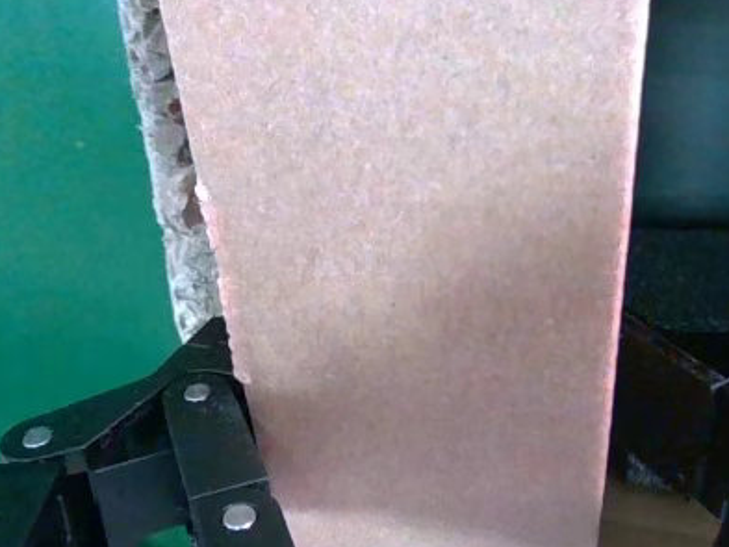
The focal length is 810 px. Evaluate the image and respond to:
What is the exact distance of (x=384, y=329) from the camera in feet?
0.394

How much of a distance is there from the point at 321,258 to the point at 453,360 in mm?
25

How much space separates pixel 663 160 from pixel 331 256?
258 millimetres

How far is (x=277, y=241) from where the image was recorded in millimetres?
115

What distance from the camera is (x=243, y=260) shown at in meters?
0.118

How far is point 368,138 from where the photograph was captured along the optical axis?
10.6 cm

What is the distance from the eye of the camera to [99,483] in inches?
4.54

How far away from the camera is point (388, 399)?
12.7 centimetres

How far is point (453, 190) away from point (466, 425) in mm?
40

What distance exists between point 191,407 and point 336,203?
39mm

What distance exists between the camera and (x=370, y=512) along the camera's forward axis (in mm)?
139

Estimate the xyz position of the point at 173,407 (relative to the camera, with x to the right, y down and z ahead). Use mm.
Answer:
(-29, 20, 124)

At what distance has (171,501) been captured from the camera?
0.125 m

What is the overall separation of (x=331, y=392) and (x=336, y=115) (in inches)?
1.78

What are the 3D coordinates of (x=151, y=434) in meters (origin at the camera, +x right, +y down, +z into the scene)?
(-0.033, 0.025, 0.126)

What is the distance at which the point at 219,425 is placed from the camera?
0.118 m

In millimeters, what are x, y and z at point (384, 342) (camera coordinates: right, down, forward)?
(3, 10, 121)
